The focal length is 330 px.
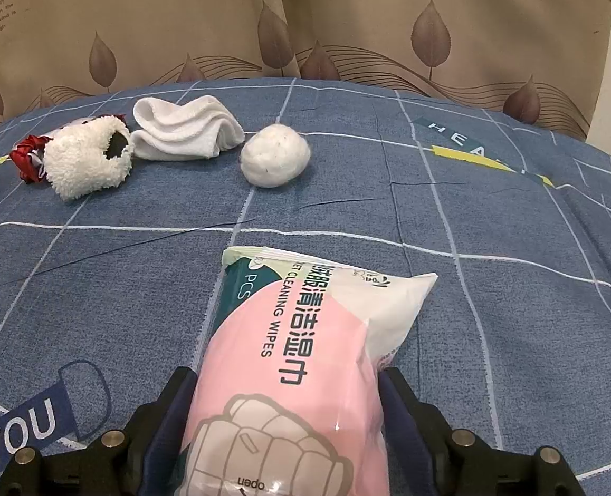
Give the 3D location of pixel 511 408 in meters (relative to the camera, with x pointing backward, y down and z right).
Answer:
(-0.106, 0.064, 0.090)

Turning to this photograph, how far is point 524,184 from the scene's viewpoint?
235 millimetres

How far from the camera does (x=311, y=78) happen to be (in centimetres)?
37.6

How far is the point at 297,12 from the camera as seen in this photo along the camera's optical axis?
311 millimetres

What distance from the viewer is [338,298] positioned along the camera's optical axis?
98mm

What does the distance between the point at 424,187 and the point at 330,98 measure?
166mm

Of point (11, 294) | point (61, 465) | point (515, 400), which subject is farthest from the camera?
point (11, 294)

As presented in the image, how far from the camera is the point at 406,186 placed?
8.31 inches

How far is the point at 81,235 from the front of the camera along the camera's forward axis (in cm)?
16.9

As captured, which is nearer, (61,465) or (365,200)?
(61,465)

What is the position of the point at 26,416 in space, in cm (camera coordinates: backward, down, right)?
(-8.8, 7.0, -12.3)

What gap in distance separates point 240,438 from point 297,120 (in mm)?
260

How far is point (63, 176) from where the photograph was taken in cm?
17.5

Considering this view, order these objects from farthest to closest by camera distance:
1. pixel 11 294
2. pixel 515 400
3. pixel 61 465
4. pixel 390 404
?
pixel 11 294 > pixel 515 400 > pixel 390 404 > pixel 61 465

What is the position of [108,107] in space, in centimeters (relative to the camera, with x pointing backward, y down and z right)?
(-33.0, -18.8, -24.3)

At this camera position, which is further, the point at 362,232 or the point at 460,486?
the point at 362,232

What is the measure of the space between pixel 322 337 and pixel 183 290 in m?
0.083

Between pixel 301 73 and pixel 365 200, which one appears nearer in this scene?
pixel 365 200

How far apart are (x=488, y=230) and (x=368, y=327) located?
142mm

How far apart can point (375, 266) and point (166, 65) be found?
0.403m

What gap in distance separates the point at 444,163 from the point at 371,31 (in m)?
0.214

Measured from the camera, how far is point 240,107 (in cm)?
29.9

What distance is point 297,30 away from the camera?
1.080 feet
